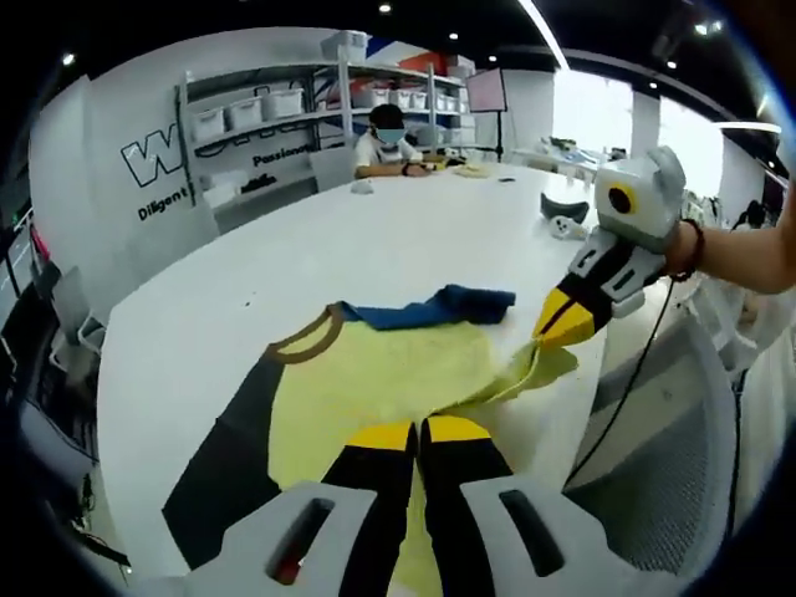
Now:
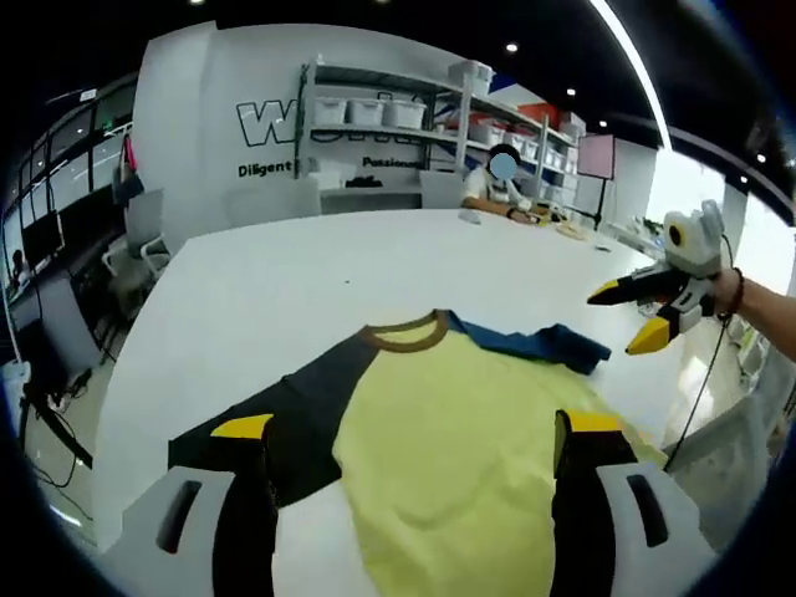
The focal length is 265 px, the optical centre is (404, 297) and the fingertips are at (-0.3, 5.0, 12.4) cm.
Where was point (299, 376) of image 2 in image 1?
[228, 413]
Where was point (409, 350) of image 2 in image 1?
[310, 355]
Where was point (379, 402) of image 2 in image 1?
[295, 414]
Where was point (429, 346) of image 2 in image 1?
[328, 345]
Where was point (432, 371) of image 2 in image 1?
[334, 368]
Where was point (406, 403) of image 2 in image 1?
[316, 408]
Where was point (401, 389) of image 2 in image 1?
[310, 397]
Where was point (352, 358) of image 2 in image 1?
[264, 381]
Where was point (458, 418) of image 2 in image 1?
[365, 408]
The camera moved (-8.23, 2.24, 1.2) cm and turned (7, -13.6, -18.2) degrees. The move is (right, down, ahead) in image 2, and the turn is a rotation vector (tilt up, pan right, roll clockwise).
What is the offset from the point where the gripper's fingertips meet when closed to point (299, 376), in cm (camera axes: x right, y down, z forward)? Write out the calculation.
Match in image 1: (228, 413)
Lens distortion: too large to triangulate
Estimated depth ≈ 29.8 cm
Right of the camera ≈ -12.8 cm
Down from the camera ≈ 9.7 cm
Offset = (right, down, depth) - fingertips = (-12.8, 9.7, 29.8) - (-0.3, 5.0, 12.4) = (-12.5, 4.7, 17.4) cm
Would the fingertips close on that exact spot? no
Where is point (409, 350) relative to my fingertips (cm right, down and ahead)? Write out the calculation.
Match in image 1: (310, 355)
Lens distortion: too large to triangulate
Estimated depth ≈ 35.6 cm
Right of the camera = (x - centre x) * depth / focal length = (409 - 404) * 35.6 / 265 = 0.7 cm
Down from the camera = (y - centre y) * depth / focal length = (350 - 297) * 35.6 / 265 = 7.1 cm
Offset = (right, down, depth) - fingertips = (0.7, 7.1, 35.6) - (-0.3, 5.0, 12.4) = (1.0, 2.1, 23.2) cm
Would the fingertips close on that exact spot? no
